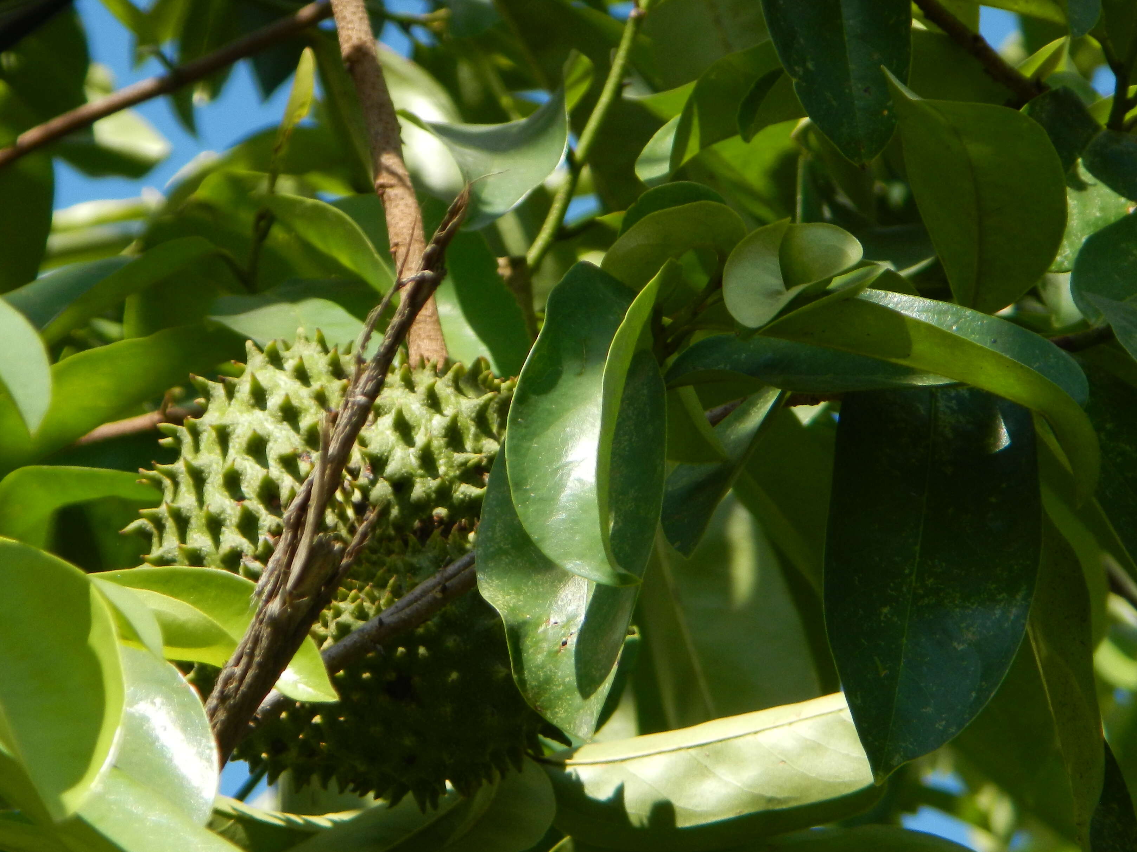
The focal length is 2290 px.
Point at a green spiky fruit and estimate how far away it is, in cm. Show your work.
Pixel: (414, 536)
Edges: (278, 345), (443, 788)
Size in the image = √((443 - 278)² + (788 - 345)²) = 473 px
True size ≈ 14.0 cm
Depth = focal length · true size / size in the image = 2290 · 14.0 / 473 = 67.8 cm
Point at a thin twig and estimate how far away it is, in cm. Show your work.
Pixel: (299, 536)
Edges: (221, 755), (464, 191)
Size in the image = √((464 - 221)² + (755 - 191)²) = 614 px
True size ≈ 13.3 cm
Depth = focal length · true size / size in the image = 2290 · 13.3 / 614 = 49.6 cm
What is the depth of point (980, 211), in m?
0.619
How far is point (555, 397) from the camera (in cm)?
53.8
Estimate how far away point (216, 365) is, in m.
0.774
